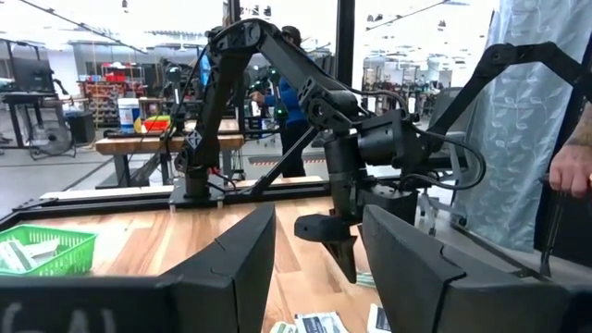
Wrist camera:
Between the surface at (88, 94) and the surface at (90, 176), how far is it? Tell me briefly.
About 5.3 feet.
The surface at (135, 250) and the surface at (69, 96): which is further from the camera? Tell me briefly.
the surface at (69, 96)
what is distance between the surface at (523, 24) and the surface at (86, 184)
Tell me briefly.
Roughly 13.8 feet.
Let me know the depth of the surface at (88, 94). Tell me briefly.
Somewhere near 14.8 feet.
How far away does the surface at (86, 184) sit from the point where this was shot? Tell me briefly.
Maybe 11.1 feet.
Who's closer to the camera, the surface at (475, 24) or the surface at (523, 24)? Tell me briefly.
The closer one is the surface at (523, 24).
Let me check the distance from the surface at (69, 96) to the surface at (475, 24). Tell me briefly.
~20.5 feet
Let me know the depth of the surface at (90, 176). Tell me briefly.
The camera is 12.0 feet from the surface at (90, 176).
